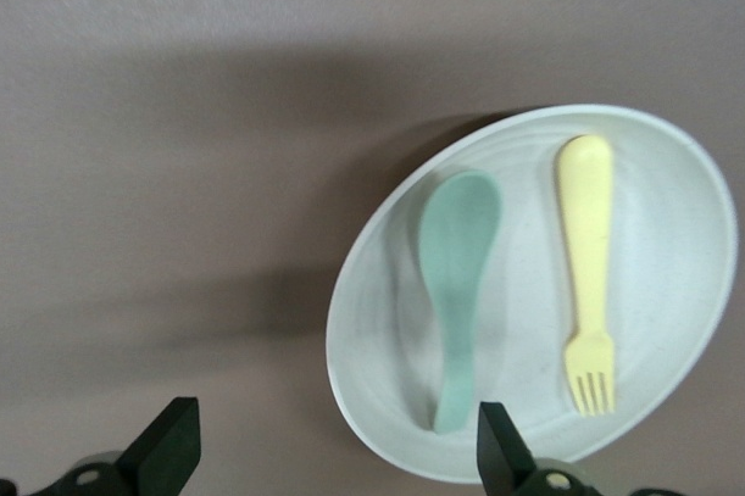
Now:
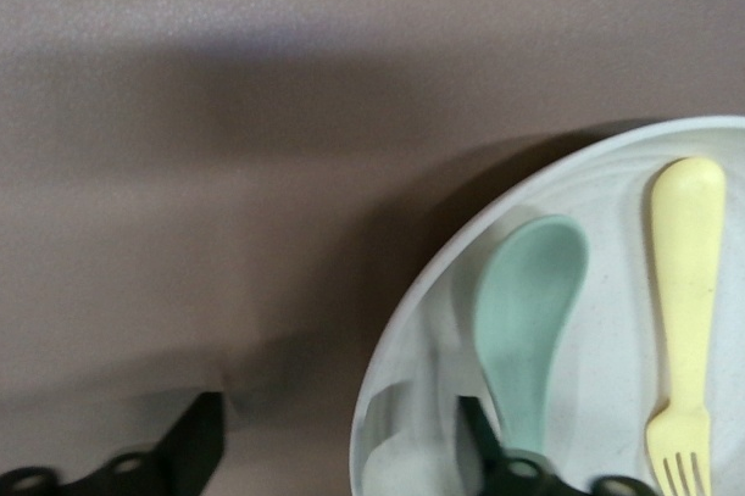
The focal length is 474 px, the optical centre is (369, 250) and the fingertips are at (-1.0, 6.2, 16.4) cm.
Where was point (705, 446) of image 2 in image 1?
[610, 368]
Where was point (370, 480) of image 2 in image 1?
[345, 368]
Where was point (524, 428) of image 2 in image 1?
[460, 342]
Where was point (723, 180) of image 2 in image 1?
[611, 154]
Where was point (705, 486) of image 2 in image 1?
[609, 400]
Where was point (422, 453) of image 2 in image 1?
[384, 354]
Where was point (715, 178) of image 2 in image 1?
[603, 152]
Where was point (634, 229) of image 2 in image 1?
[548, 189]
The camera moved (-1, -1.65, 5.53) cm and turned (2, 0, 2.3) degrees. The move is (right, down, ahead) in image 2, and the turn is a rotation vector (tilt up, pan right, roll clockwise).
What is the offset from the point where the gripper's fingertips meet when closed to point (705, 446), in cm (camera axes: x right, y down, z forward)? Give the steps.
In image 1: (610, 368)
Lens distortion: small
With the camera's turn undone = (610, 368) rotated by (-2, 0, -2.3) degrees = (617, 376)
Disparity in x = 617 − 705 = -88 px
Pixels from centre = 617 − 369 = 248 px
Depth = (focal length × move right − pixels from centre × move ahead) ÷ disparity = (474 × (-1) − 248 × 5.53) ÷ (-88) = (-474 − 1371.44) ÷ (-88) = -1845.44 ÷ (-88) = 21.0 cm
Right of the camera ≈ 15.1 cm
Down from the camera ≈ 8.8 cm
From the fingertips = (right, down, depth) − fingertips = (15.1, 8.8, 21.0) − (-1.0, 6.2, 16.4) = (16.1, 2.6, 4.6) cm
Would closing now pinch that exact spot? no
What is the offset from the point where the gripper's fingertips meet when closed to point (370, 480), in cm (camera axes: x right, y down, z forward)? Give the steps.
In image 1: (345, 368)
Lens distortion: small
With the camera's turn undone = (345, 368) rotated by (-2, 0, -2.3) degrees = (350, 387)
Disparity in y = 387 − 480 = -93 px
Pixels from centre = 387 − 250 = 137 px
Depth = (focal length × move down − pixels from centre × move ahead) ÷ disparity = (474 × (-1.65) − 137 × 5.53) ÷ (-93) = (-782.1 − 757.61) ÷ (-93) = -1539.71 ÷ (-93) = 16.6 cm
Right of the camera = (x − centre x) × depth ÷ focal length = (370 − 369) × 16.6 ÷ 474 = 0.0 cm
Down from the camera = (y − centre y) × depth ÷ focal length = (480 − 250) × 16.6 ÷ 474 = 8.1 cm
From the fingertips = (right, down, depth) − fingertips = (0.0, 8.1, 16.6) − (-1.0, 6.2, 16.4) = (1.0, 1.9, 0.2) cm
Would closing now pinch that exact spot? no
